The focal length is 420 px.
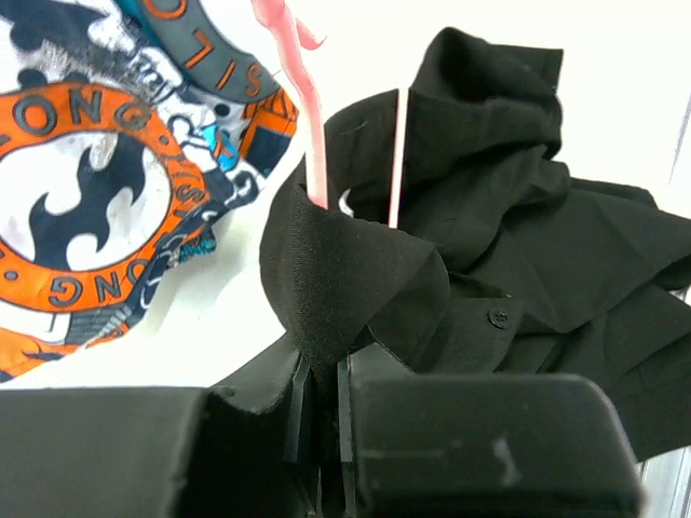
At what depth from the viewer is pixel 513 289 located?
29.0cm

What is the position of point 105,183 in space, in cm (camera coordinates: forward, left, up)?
(25.6, 14.9, 4.9)

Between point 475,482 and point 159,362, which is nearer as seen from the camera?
point 475,482

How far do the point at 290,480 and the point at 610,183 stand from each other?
357mm

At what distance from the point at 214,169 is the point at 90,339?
15.7cm

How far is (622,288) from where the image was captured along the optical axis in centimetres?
28.5

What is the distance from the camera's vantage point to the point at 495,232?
0.949 ft

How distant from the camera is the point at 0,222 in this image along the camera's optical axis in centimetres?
24.0

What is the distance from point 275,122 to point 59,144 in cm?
13.9

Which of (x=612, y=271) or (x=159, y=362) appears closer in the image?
(x=612, y=271)

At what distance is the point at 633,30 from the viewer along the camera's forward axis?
37.3 cm

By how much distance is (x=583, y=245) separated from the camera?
29.9 cm

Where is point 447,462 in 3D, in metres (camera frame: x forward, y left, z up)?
(0.030, -0.007, -0.014)

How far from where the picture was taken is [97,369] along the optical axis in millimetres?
426

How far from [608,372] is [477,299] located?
11.6 cm

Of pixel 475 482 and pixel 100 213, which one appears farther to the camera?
pixel 100 213

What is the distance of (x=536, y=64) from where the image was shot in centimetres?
37.6
